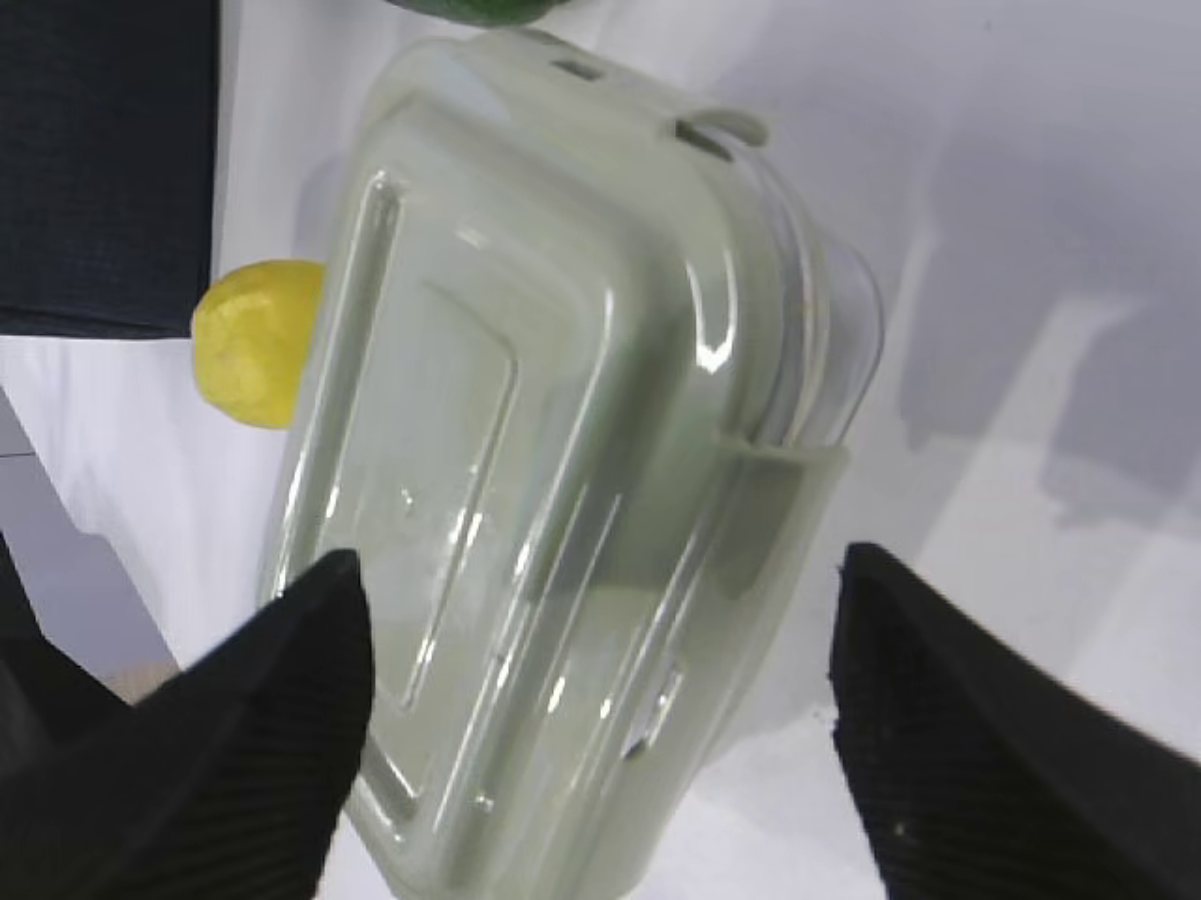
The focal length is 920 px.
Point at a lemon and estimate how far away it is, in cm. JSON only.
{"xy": [252, 323], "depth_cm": 24.0}
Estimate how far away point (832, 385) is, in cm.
12.7
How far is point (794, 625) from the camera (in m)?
0.178
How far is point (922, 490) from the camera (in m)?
0.159
